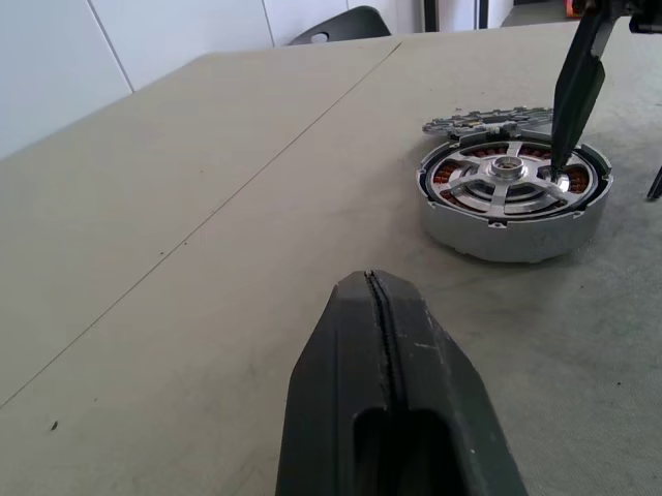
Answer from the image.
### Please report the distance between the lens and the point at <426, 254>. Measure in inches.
Looks like 8.6 inches.

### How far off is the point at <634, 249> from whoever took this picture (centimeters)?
Roughly 19.1 centimeters from the viewpoint.

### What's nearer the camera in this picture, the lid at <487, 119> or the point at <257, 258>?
Going with the point at <257, 258>.

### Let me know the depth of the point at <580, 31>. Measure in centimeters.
Maybe 18.2 centimeters.

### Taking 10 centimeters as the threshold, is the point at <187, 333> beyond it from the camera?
yes

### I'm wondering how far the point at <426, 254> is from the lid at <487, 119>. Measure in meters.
0.125 meters

